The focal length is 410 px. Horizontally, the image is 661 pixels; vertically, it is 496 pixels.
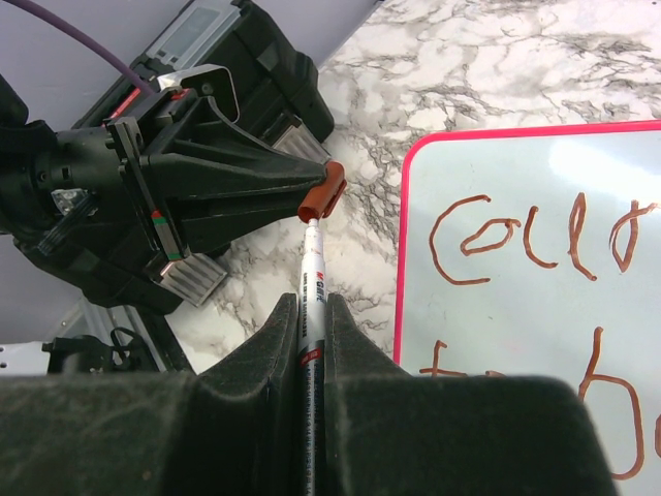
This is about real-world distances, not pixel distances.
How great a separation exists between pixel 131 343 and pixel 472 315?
48.6 centimetres

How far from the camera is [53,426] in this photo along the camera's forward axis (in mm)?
32

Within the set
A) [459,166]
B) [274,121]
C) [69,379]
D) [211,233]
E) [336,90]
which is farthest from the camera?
[336,90]

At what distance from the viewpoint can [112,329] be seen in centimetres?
62.1

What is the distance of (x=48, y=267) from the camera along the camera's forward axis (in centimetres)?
45.3

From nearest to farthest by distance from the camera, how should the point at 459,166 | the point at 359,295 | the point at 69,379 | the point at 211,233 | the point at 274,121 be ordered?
the point at 69,379 → the point at 211,233 → the point at 459,166 → the point at 359,295 → the point at 274,121

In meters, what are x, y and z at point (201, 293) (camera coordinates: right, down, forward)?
(-0.183, 0.061, 0.565)

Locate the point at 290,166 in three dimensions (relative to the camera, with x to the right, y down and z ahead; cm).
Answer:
(-2.1, -4.2, 20.2)

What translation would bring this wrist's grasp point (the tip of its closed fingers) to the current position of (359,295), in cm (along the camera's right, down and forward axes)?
(3.7, 3.2, 31.8)

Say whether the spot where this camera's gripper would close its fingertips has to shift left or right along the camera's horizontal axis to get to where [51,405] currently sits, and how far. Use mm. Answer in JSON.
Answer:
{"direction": "left", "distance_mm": 17}

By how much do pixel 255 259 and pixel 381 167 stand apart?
214 mm

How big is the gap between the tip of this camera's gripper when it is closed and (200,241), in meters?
0.096

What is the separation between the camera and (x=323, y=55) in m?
0.769

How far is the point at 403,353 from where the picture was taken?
0.309 metres

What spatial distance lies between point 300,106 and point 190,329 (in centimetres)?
33.8

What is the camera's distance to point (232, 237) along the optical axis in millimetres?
215

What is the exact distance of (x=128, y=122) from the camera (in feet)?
0.597

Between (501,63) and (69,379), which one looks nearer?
(69,379)

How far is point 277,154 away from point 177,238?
0.068m

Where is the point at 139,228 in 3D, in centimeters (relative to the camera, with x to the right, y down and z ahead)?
(-23.2, -2.6, 48.5)

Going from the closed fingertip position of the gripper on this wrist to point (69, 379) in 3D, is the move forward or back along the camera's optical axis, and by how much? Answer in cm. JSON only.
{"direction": "back", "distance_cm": 11.4}

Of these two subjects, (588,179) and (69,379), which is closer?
(69,379)

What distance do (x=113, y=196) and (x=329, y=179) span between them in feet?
0.393

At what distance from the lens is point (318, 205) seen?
0.187 metres

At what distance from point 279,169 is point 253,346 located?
12.5 centimetres

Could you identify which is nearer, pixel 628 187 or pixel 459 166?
pixel 628 187

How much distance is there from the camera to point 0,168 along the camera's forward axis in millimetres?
215
